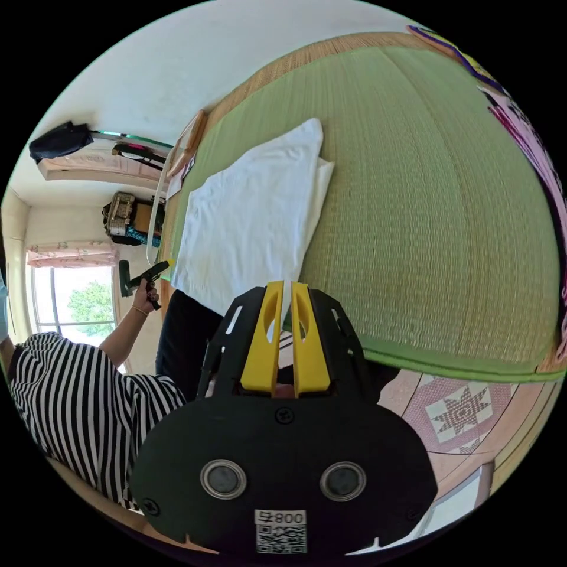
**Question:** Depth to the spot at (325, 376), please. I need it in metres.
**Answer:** Approximately 0.063 m.

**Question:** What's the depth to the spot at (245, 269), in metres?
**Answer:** Approximately 0.328 m.

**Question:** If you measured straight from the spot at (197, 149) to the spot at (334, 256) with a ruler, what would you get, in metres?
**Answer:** Approximately 0.983 m.

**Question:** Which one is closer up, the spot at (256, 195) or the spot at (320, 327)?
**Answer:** The spot at (320, 327).

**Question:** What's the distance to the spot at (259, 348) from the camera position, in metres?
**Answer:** Approximately 0.073 m.

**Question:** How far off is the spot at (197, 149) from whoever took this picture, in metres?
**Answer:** Approximately 0.634 m.

